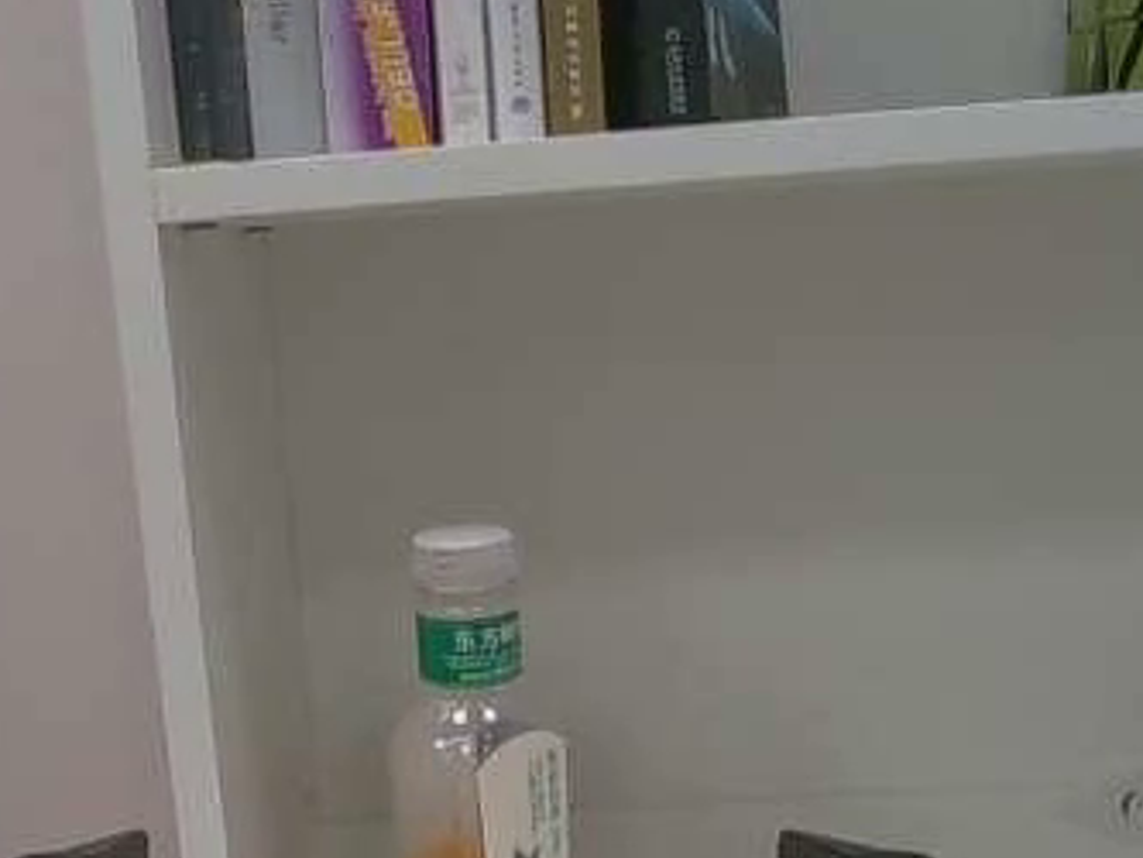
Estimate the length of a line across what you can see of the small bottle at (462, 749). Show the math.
True size: about 6.7 cm
Opposite edges: (392, 751), (560, 747)
Apparent size = sqrt((560 - 392)^2 + (751 - 747)^2) = 168 px
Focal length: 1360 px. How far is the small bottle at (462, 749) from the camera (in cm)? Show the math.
Distance = focal length * true size / apparent size = 1360 * 6.7 / 168 = 54.2 cm
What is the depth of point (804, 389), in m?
0.697
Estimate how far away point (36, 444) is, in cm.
73.5
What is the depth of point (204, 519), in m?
0.509
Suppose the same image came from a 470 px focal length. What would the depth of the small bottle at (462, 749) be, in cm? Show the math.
Distance = focal length * true size / apparent size = 470 * 6.7 / 168 = 18.7 cm
